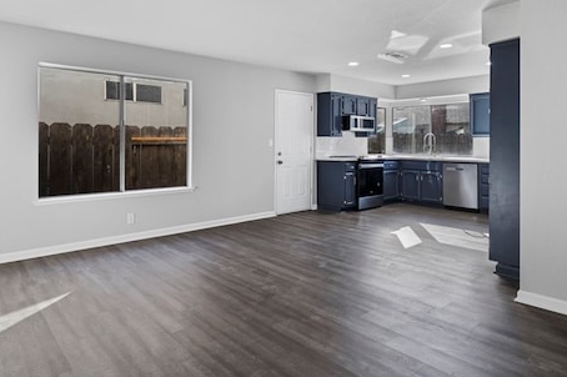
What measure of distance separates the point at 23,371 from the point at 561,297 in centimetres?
350

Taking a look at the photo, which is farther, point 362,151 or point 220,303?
point 362,151

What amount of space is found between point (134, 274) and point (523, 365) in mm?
3062

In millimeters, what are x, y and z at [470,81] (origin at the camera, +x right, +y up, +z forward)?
(3619, 2087, 7462)

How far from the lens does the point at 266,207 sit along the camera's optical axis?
644 centimetres

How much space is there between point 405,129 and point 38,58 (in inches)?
281

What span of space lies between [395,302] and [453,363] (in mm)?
832

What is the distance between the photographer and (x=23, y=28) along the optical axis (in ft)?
12.7

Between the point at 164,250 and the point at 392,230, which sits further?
the point at 392,230

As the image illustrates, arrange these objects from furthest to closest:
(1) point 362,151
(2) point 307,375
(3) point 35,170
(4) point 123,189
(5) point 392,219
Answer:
1. (1) point 362,151
2. (5) point 392,219
3. (4) point 123,189
4. (3) point 35,170
5. (2) point 307,375

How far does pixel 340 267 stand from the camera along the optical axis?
3.87 meters

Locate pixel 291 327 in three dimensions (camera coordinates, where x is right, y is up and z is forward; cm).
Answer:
(5, -91, 263)

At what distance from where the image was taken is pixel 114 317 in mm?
2749

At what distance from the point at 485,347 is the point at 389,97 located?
683cm

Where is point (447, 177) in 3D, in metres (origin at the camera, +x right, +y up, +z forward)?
(3.04, 0.22, 7.25)

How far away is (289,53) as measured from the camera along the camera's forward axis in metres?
5.26

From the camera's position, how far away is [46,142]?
442 cm

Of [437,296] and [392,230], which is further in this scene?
[392,230]

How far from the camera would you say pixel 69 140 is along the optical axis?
4.70m

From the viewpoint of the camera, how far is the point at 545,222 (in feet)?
9.70

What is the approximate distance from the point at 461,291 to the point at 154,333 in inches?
94.6

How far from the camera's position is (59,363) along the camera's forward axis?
218 centimetres

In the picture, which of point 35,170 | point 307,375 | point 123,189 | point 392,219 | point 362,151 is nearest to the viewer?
point 307,375
